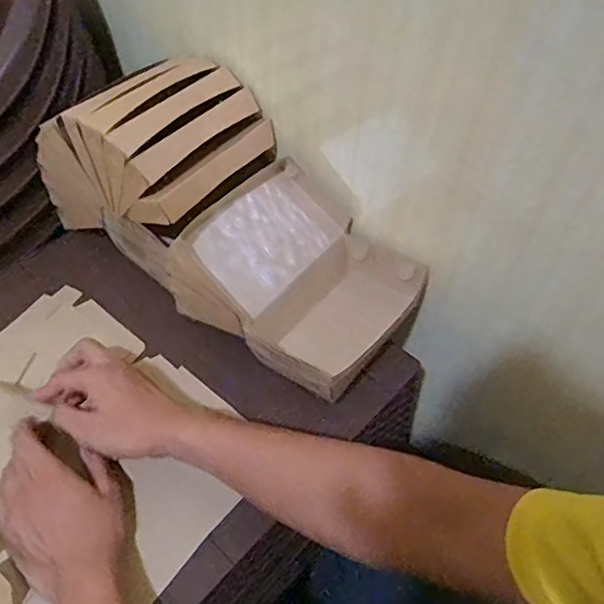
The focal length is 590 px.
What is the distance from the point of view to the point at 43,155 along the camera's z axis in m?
0.667

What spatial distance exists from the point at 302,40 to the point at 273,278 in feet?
0.793

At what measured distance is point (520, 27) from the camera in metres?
0.422

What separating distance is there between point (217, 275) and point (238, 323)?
0.053m

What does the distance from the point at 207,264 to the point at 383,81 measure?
0.247 m

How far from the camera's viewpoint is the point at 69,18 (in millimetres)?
697

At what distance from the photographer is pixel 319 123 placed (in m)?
0.627

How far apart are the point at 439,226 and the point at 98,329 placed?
38.3 cm

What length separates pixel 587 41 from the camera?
0.393m

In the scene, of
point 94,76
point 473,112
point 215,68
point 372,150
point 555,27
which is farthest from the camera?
point 94,76

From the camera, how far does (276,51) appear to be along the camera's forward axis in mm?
608

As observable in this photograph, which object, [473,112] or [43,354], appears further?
[43,354]

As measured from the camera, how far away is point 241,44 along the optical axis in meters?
0.634

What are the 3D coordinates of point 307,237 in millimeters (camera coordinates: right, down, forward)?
(7, -74, 669)

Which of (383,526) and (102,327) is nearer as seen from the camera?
(383,526)

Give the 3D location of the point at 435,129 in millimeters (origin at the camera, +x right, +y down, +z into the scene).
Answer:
(121, -156, 531)

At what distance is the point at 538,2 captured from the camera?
0.401 meters

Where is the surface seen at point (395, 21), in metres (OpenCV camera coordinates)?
(0.078, -0.236, 0.489)

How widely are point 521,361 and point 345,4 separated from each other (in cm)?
39.3

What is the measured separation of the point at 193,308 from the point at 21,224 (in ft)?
0.891

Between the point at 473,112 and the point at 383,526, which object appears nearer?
the point at 383,526

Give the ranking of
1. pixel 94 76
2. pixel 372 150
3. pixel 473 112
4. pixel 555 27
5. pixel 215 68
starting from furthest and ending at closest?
pixel 94 76 > pixel 215 68 > pixel 372 150 > pixel 473 112 > pixel 555 27

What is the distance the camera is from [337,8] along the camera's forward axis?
0.530 meters
